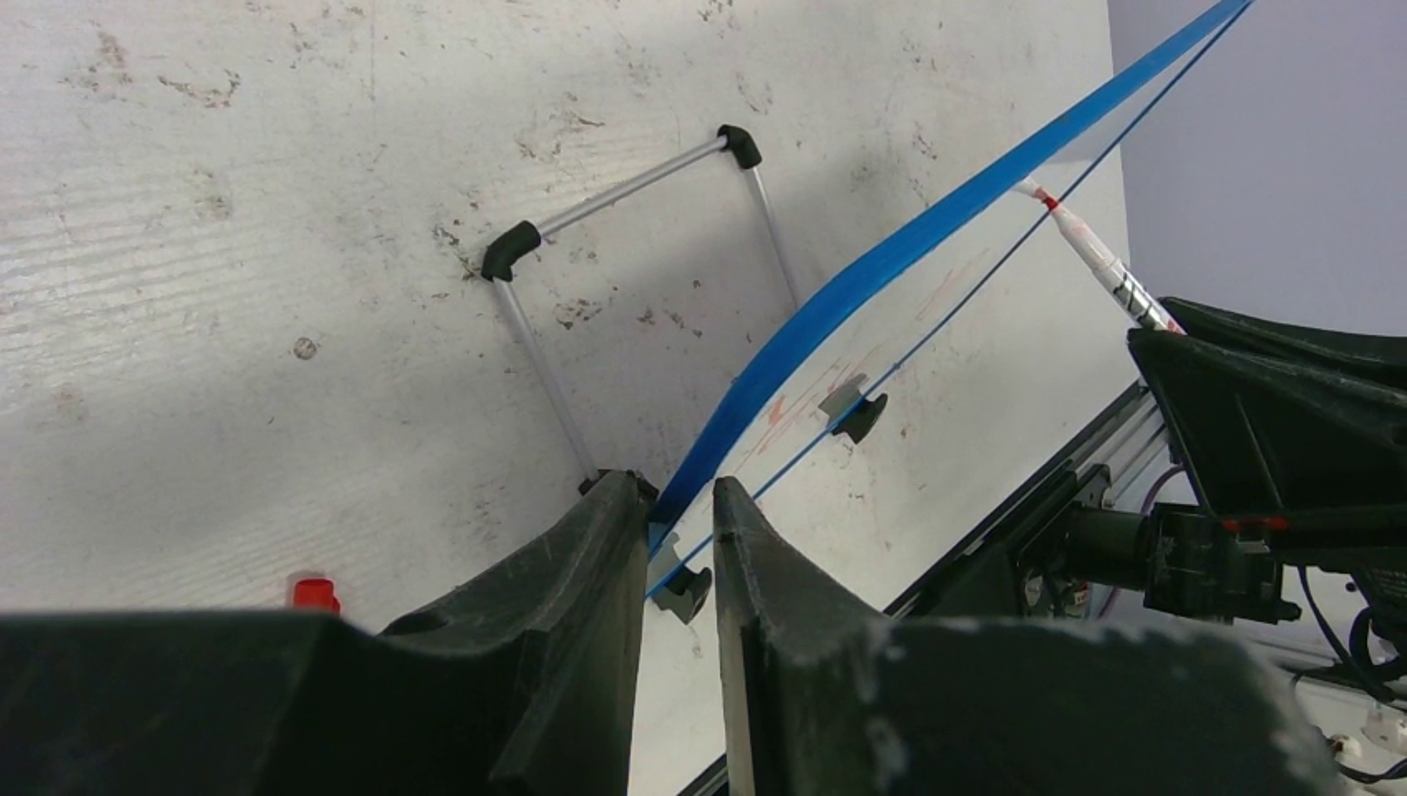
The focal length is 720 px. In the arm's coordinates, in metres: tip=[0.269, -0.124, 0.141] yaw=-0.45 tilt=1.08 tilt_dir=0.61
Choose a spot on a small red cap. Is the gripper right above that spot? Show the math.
Small red cap: pixel (314, 587)
Spot straight below the gripper: (425, 451)
Error right in the picture: about -0.036 m
Error up in the picture: about -0.041 m
Picture right, in the arm's axes = (cos(yaw), sin(yaw)) = (cos(-0.45), sin(-0.45)) = (0.900, -0.435)
Picture up, in the arm's axes = (-sin(yaw), cos(yaw)) = (0.435, 0.900)
Move = error right * picture right + error up * picture up = -0.036 * (0.900, -0.435) + (-0.041) * (0.435, 0.900) = (-0.050, -0.021) m
Target = tip + move = (0.269, -0.124) + (-0.050, -0.021) = (0.219, -0.145) m
Distance to move = sqrt((-0.050)^2 + (-0.021)^2) = 0.054 m
Lined up (within 0.02 m)? 0.054 >= 0.02, so no
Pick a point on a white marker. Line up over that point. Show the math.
White marker: pixel (1135, 299)
Spot straight below the gripper: (425, 451)
Error right in the picture: about 0.199 m
Error up in the picture: about 0.057 m
Picture right, in the arm's axes = (cos(yaw), sin(yaw)) = (cos(-0.45), sin(-0.45)) = (0.900, -0.435)
Picture up, in the arm's axes = (-sin(yaw), cos(yaw)) = (0.435, 0.900)
Move = error right * picture right + error up * picture up = 0.199 * (0.900, -0.435) + 0.057 * (0.435, 0.900) = (0.204, -0.035) m
Target = tip + move = (0.269, -0.124) + (0.204, -0.035) = (0.473, -0.159) m
Distance to move = sqrt(0.204^2 + (-0.035)^2) = 0.207 m
Already lined up (within 0.02 m)? 0.207 >= 0.02, so no
